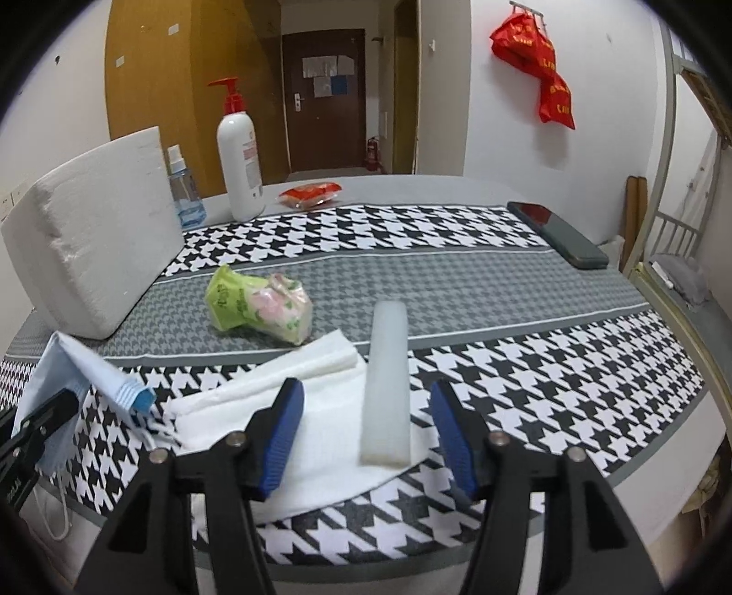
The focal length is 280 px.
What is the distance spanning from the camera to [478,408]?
13.9 centimetres

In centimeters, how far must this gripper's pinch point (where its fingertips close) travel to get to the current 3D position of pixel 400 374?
2.9

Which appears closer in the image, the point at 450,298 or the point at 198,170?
the point at 450,298

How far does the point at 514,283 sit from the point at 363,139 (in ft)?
12.410

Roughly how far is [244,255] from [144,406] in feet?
0.643

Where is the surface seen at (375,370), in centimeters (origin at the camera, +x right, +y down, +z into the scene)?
(0.5, 3.3, 15.4)

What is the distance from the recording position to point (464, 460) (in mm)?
73

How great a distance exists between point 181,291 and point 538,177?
63.33 inches

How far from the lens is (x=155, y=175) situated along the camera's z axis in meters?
0.214

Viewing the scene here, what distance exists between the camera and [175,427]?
126mm

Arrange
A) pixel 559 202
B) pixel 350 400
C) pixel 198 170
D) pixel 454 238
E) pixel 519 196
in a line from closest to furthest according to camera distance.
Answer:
1. pixel 350 400
2. pixel 454 238
3. pixel 519 196
4. pixel 198 170
5. pixel 559 202

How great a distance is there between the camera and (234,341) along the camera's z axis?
0.179m

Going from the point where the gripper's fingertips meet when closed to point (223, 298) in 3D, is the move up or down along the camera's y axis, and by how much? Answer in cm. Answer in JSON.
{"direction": "up", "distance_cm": 4.5}

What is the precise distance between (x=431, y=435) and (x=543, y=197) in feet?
5.369

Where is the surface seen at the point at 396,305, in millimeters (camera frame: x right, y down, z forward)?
(21, -4, 194)

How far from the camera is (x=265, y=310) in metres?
0.161

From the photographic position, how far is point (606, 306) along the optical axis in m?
0.201

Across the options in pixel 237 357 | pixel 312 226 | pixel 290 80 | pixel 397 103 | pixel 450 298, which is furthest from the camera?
pixel 290 80

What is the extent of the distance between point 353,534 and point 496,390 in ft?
0.361

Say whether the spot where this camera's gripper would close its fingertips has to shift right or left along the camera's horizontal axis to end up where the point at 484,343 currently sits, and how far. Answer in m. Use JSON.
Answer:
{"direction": "right", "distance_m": 0.077}

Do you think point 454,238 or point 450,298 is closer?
point 450,298

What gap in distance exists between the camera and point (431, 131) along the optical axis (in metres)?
1.457

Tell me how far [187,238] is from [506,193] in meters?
0.518

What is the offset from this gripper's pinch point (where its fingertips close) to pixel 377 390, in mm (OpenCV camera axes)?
(5, 5, 15)

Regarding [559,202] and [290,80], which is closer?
[559,202]

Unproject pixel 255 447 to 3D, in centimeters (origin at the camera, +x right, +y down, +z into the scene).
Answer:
(-3.4, 4.2, 7.5)

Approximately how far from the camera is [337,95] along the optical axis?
2800 mm
